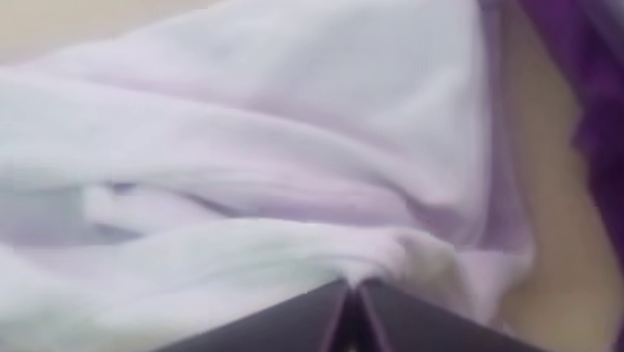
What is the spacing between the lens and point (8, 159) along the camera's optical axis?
23.3cm

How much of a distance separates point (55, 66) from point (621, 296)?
327 mm

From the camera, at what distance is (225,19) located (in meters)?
0.21

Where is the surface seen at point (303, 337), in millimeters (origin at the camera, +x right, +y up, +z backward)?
(-1, -22, -68)

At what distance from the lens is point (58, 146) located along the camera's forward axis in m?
0.23

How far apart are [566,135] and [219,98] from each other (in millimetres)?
152

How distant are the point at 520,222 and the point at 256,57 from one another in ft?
0.44

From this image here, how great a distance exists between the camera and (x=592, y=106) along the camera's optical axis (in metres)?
0.18

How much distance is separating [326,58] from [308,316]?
14.1cm

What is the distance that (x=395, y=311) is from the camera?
74 mm

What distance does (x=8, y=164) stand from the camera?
0.23 m

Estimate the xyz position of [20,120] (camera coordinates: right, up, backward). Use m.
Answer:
(-0.146, 0.026, -0.232)

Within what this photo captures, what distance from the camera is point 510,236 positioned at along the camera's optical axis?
0.706ft

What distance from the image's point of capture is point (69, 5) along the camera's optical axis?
28.8 centimetres

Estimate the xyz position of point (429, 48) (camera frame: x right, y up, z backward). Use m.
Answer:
(0.044, 0.049, -0.193)

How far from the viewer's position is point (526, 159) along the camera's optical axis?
0.715ft

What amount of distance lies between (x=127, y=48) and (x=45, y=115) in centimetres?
5.5
